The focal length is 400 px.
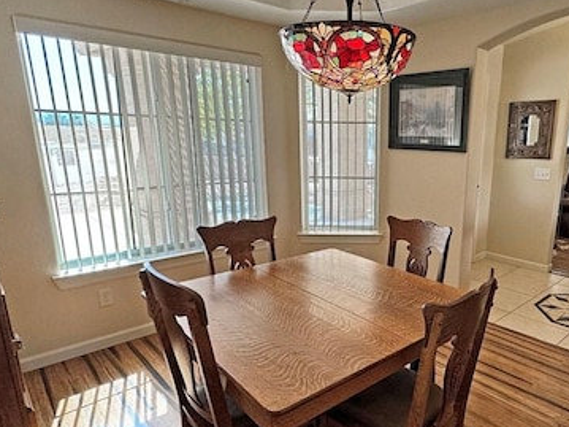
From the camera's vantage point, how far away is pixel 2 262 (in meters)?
2.72

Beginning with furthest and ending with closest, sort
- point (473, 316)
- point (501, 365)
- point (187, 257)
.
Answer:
point (187, 257), point (501, 365), point (473, 316)

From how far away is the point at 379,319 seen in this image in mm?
1518

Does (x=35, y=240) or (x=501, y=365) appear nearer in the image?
(x=501, y=365)

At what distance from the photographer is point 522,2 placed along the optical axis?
7.86ft

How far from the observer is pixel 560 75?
3.71m

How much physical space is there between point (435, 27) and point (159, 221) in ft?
8.39

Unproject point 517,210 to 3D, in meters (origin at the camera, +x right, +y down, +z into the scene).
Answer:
(2.78, -0.05, 4.26)

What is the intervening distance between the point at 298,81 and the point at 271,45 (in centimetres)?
35

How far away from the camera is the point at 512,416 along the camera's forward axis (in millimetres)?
1862

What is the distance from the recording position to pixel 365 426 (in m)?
1.35

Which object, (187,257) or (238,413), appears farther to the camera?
(187,257)

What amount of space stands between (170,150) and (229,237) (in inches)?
42.7

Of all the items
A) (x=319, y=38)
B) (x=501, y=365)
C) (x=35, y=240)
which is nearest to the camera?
(x=319, y=38)

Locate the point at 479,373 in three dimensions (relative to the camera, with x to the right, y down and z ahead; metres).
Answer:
(1.24, 1.02, 2.26)

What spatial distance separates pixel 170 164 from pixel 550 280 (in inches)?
150

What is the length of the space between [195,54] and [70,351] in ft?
7.18

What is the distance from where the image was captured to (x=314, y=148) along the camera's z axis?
3679mm

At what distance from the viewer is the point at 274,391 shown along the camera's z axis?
1138 mm

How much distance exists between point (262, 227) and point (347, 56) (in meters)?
1.30

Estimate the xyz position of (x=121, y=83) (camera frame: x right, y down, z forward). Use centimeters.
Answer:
(-99, -82, 292)

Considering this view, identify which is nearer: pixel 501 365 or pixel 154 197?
pixel 501 365

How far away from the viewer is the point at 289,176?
12.2 feet
